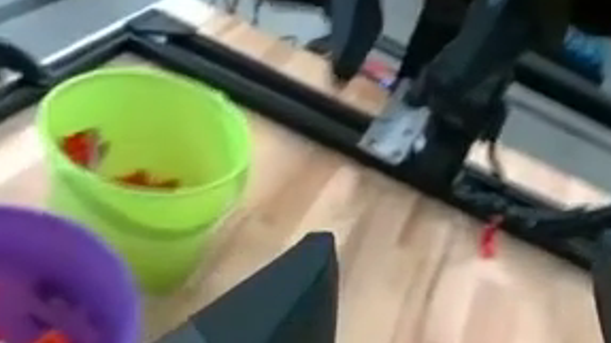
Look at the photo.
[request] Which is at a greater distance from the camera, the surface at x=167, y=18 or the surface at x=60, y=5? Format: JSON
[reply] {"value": "surface at x=60, y=5"}
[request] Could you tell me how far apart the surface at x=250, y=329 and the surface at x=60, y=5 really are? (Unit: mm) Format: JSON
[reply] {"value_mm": 2619}
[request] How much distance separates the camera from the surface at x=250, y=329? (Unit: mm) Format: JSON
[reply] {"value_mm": 75}
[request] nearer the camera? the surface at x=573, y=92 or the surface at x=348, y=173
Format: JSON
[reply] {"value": "surface at x=348, y=173"}
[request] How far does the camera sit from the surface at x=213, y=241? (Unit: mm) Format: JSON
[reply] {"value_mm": 607}
